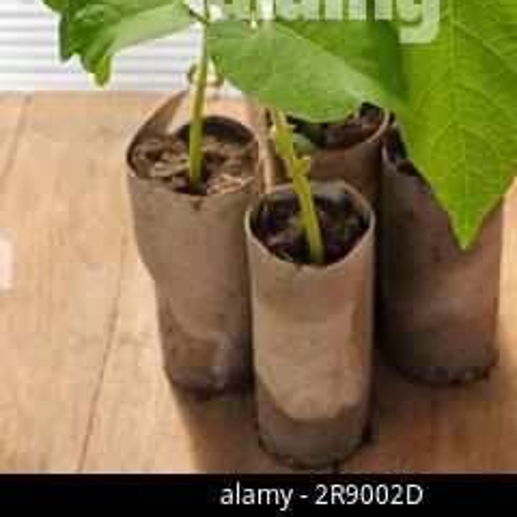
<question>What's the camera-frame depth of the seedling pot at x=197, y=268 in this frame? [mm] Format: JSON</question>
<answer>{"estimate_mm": 799}</answer>
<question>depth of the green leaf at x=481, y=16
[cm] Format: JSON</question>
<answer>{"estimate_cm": 69.6}</answer>
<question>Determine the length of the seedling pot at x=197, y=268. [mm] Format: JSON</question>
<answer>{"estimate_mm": 102}</answer>
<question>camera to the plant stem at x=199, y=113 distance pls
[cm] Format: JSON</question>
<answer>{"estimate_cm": 78.1}</answer>
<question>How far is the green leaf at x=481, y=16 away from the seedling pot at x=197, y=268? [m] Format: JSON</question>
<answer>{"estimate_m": 0.161}</answer>
